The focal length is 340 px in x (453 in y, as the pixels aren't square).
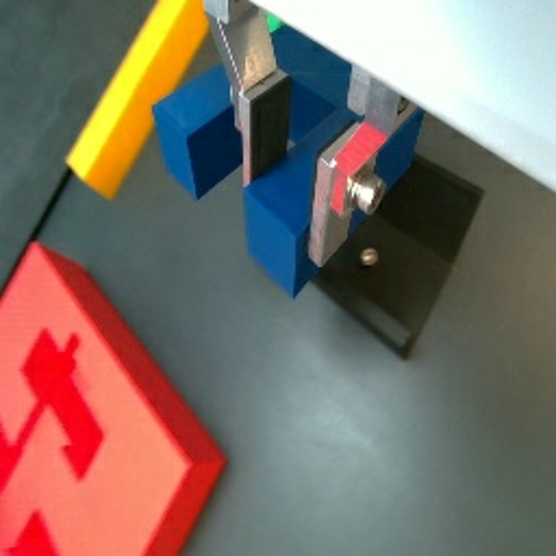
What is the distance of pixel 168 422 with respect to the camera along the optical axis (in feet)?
0.76

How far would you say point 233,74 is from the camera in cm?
14.1

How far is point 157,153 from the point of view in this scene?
1.177 feet

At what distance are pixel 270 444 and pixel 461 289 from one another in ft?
0.51

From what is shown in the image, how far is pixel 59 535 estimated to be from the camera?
232 mm

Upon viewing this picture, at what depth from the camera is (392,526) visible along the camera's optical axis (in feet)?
0.69

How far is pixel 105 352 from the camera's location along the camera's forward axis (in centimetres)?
25.3

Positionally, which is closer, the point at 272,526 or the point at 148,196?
the point at 272,526

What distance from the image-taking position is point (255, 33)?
13.5cm

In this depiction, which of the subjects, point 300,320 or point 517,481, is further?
point 300,320

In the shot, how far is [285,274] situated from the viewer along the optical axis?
16.5cm

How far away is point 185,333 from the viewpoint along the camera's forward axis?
29.5 cm

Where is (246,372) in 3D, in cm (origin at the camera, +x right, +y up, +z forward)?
(-2.0, -5.4, 26.7)

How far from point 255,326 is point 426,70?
22.1 cm

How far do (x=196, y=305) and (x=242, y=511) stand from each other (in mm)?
129

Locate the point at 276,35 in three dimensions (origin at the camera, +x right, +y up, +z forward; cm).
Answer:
(0.4, 12.9, 23.7)

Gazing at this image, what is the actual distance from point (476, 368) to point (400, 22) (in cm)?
19.7

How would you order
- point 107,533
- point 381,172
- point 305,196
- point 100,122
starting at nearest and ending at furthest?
point 305,196
point 381,172
point 107,533
point 100,122

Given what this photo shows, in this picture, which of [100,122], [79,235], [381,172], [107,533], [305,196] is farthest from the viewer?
[79,235]

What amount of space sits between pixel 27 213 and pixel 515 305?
1.567 feet

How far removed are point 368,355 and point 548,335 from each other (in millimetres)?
106

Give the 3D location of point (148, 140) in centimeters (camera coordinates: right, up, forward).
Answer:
(-13.4, 11.5, 36.9)
